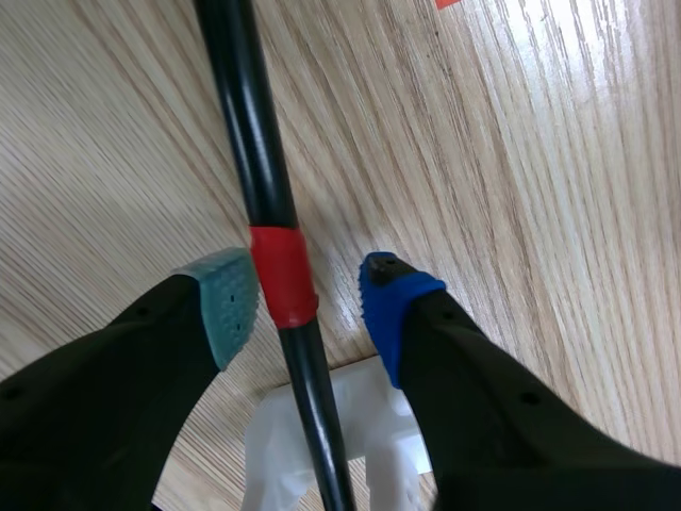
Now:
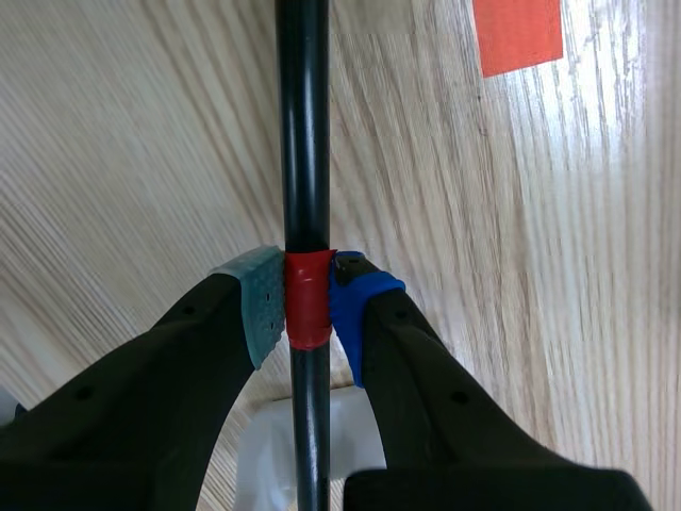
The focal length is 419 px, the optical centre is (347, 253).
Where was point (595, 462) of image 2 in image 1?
[625, 416]
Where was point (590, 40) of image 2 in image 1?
out of view
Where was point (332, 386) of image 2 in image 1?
[332, 366]
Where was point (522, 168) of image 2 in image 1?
[498, 107]
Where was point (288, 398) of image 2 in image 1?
[290, 383]
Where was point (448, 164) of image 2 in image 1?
[415, 113]
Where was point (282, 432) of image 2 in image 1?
[288, 418]
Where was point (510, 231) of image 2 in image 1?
[495, 179]
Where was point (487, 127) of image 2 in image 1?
[451, 65]
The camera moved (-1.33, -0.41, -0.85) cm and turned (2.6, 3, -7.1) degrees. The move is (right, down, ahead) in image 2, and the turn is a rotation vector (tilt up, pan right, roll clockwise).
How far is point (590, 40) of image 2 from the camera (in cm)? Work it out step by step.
Match in image 1: out of view, so can't triangulate
Depth by eye ≈ 10.7 cm
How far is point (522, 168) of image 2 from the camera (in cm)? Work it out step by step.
Match in image 1: (498, 107)
Lens distortion: small
Corrected for the turn = (498, 107) rotated by (-2.6, -3, 7.1) degrees = (487, 148)
Parallax in x = 487 - 522 = -35 px
Pixels from centre = 487 - 347 = 140 px
Depth = (focal length * move right - pixels from centre * move ahead) / parallax = (419 * (-1.33) - 140 * (-0.85)) / (-35) = (-557.27 - (-119)) / (-35) = -438.27 / (-35) = 12.5 cm
